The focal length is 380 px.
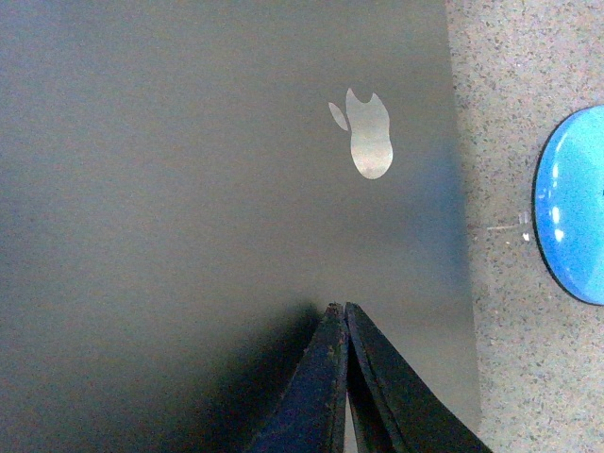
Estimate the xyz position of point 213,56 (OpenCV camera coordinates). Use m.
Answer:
(-0.020, -0.040, 0.085)

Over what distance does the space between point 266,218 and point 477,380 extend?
0.18m

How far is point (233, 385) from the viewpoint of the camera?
8.3 cm

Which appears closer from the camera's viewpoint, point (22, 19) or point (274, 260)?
point (22, 19)

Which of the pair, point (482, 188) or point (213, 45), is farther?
point (482, 188)

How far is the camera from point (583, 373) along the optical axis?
258mm

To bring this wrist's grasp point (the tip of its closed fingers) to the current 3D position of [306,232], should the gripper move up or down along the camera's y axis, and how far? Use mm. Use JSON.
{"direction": "up", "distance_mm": 22}

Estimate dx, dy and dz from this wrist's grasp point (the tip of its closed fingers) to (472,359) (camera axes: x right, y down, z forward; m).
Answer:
(0.085, 0.048, 0.104)

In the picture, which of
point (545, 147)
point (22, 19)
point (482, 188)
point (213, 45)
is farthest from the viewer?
point (545, 147)

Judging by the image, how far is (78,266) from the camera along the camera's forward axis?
2.62 inches

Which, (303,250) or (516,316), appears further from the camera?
(516,316)

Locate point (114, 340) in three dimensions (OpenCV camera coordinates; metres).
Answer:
(-0.035, 0.020, 0.069)

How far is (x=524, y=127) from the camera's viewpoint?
24.2 centimetres

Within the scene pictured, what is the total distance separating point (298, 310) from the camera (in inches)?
3.84

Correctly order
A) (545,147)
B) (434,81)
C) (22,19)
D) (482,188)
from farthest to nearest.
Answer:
(545,147)
(482,188)
(434,81)
(22,19)

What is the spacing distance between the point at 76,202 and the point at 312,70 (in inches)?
2.87

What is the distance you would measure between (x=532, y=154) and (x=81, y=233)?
265 mm

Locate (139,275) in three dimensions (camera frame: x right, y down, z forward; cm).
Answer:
(-3.2, 0.9, 7.3)

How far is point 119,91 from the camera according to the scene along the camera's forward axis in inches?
2.82

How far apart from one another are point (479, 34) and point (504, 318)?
0.580 feet

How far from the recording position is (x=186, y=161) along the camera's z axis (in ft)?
0.26

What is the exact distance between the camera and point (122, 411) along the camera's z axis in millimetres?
69

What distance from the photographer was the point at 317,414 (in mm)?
62

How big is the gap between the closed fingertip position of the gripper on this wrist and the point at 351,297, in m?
0.02

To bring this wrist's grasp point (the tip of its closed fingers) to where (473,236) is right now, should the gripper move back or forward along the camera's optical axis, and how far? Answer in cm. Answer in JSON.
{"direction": "forward", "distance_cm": 12.4}

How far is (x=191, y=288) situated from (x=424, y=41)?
17.9 centimetres

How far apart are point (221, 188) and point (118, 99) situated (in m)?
0.03
